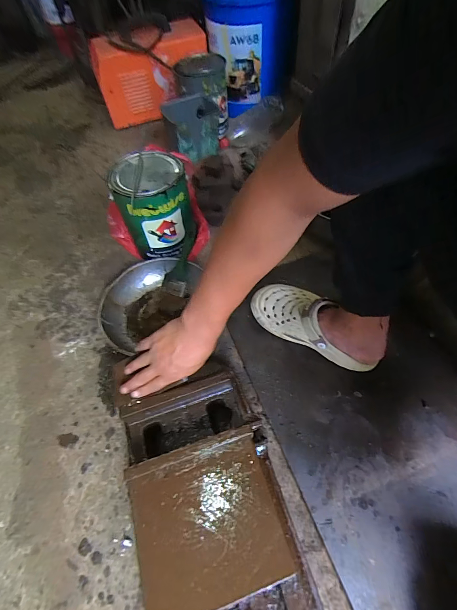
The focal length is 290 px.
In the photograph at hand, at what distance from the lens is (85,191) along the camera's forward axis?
1012mm

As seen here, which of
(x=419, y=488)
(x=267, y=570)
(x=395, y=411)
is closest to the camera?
(x=267, y=570)

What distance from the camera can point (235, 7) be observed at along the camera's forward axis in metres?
0.967

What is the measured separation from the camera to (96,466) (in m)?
0.524

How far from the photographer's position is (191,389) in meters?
0.466

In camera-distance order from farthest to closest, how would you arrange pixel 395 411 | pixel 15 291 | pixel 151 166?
pixel 15 291
pixel 151 166
pixel 395 411

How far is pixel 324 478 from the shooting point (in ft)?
1.580

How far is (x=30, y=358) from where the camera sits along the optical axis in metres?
0.654

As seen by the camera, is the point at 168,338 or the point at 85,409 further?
the point at 85,409

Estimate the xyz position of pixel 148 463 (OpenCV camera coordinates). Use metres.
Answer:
(-0.111, 0.220, 0.409)

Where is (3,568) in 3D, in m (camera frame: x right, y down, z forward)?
(-0.350, 0.409, 0.458)

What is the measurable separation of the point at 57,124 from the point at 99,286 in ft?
3.469

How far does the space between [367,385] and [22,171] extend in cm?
136.1

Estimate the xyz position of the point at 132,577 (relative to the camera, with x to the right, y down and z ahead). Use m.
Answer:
(-0.143, 0.408, 0.441)

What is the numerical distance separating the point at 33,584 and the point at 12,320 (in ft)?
1.720

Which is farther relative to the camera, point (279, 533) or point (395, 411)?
point (395, 411)

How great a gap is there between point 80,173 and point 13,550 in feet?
3.539

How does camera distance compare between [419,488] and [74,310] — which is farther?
[74,310]

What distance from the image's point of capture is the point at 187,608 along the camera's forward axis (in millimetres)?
329

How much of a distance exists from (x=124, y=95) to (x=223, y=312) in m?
1.288

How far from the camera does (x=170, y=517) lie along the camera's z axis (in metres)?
0.376

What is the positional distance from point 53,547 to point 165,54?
152.0 centimetres

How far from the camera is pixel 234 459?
0.406m
